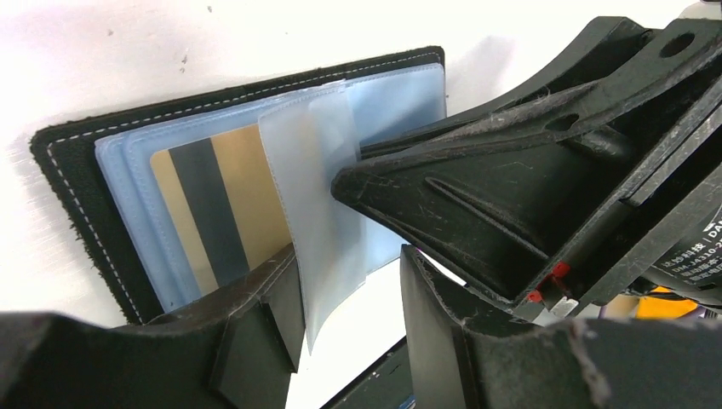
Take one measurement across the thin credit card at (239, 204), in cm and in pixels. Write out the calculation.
True size ≈ 3.6 cm
Edge pixels: (174, 225), (277, 193)
Apparent size = √((277 - 174)² + (225 - 193)²) = 108 px
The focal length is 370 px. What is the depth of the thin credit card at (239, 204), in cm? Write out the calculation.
Distance = focal length · true size / apparent size = 370 · 3.6 / 108 = 12.3 cm
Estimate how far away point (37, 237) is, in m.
0.102
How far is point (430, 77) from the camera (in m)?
0.167
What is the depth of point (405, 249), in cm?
13.1
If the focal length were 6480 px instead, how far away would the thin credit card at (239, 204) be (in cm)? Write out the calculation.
Distance = focal length · true size / apparent size = 6480 · 3.6 / 108 = 216.0 cm
